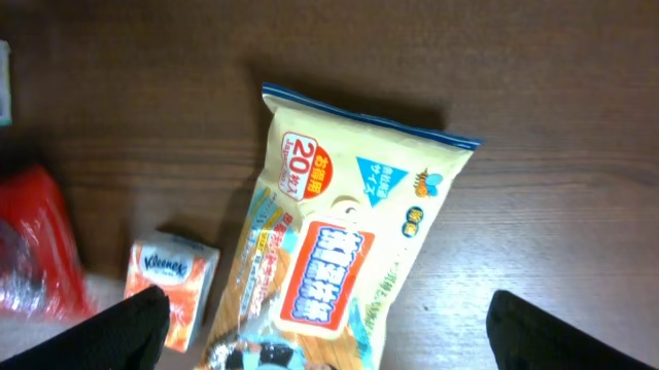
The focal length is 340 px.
Question: How big is the gap between the gripper tips and the yellow packet at pixel (355,180)?
(a) 0.171 m
(b) 0.109 m
Answer: b

Question: How much more forward travel do the fingers need to be level with the red bag at pixel (42,283)?
(a) 0.146 m
(b) 0.214 m
(c) 0.099 m
Answer: c

Question: how far left-right is the red bag at pixel (42,283) relative to the hand
(a) left: 0.189 m
(b) right: 0.189 m
Answer: a

